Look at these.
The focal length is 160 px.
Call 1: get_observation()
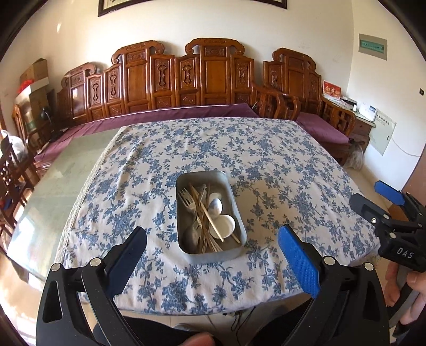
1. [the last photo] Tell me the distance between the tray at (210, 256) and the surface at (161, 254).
Straight line: 105 mm.
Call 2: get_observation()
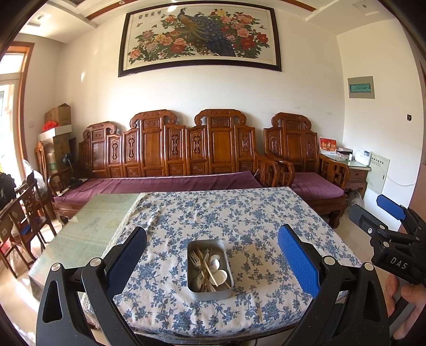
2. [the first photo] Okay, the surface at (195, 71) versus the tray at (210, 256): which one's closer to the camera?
The tray at (210, 256) is closer.
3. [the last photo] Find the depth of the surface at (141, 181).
1478 mm from the camera.
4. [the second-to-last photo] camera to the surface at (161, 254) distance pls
It's about 295 mm away.
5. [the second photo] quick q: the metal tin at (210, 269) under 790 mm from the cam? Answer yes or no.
Yes
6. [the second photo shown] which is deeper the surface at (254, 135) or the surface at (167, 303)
Probably the surface at (254, 135).
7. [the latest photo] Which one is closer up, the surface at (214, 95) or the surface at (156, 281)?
The surface at (156, 281), it seems.
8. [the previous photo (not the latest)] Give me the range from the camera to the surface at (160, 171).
The depth is 487 mm.
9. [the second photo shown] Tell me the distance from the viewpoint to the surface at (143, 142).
It's about 1571 mm away.
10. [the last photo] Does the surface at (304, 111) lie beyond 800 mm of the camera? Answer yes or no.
Yes
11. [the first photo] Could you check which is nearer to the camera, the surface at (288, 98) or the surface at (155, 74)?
The surface at (288, 98) is nearer the lens.
